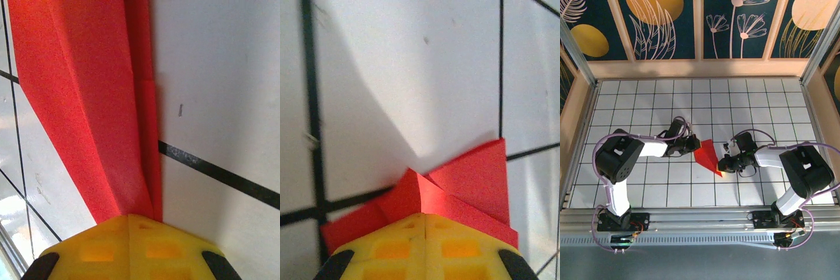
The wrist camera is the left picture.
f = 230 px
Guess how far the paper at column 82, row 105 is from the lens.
I'd say 3.3 inches.

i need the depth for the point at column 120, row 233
Somewhere near 2.9 inches.

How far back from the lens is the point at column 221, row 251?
It's about 2.7 inches away.

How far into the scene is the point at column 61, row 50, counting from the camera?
The camera is 3.7 inches from the point at column 61, row 50.

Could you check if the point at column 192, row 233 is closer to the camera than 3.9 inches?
yes

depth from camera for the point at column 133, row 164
Approximately 3.1 inches.

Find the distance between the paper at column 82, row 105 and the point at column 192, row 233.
Best guess: 2.3 inches.

